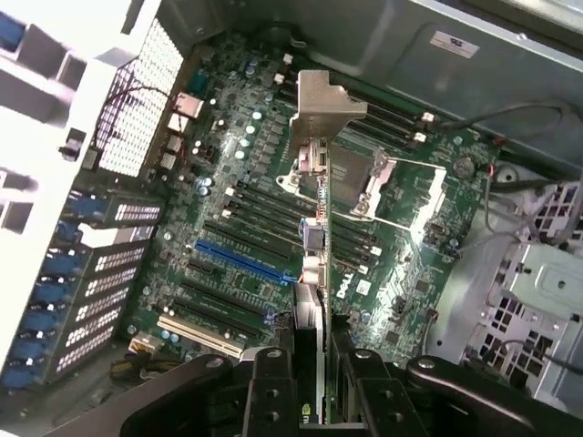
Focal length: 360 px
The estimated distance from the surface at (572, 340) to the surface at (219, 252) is 30.3 cm.
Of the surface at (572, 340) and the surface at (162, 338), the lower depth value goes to the surface at (572, 340).
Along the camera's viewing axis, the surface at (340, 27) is 27.7 cm out.
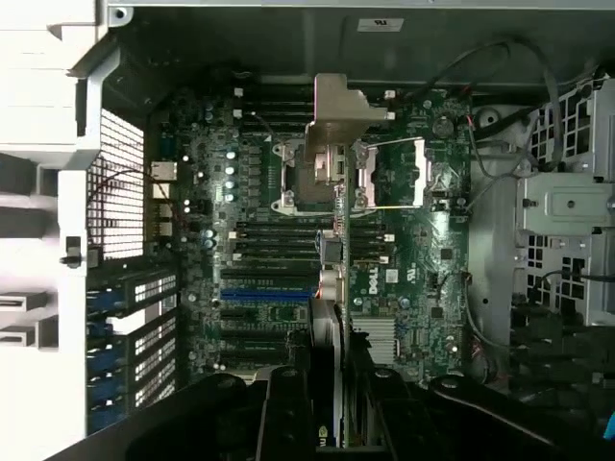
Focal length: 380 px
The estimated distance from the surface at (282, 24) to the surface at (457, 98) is 19.8 cm.
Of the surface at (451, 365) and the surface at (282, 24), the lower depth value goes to the surface at (282, 24).
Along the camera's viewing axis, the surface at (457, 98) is 36.6 cm out.
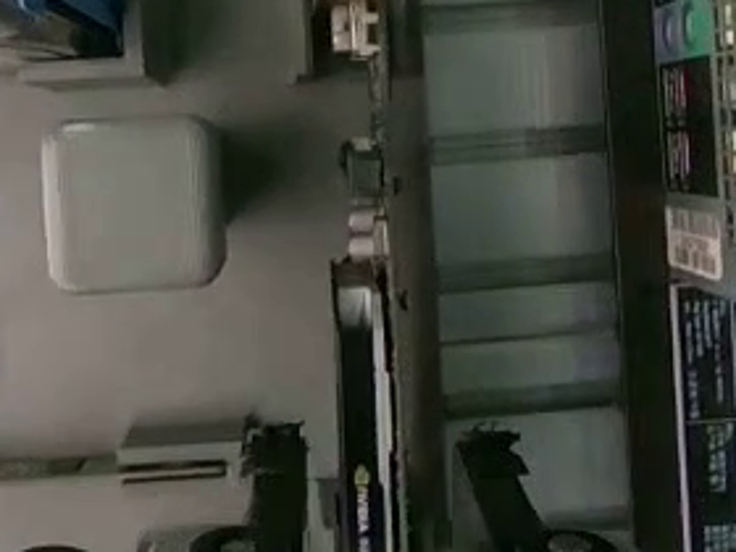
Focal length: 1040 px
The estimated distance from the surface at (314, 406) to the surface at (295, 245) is 4.9 cm.
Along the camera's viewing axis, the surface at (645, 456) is 31.9 cm out.
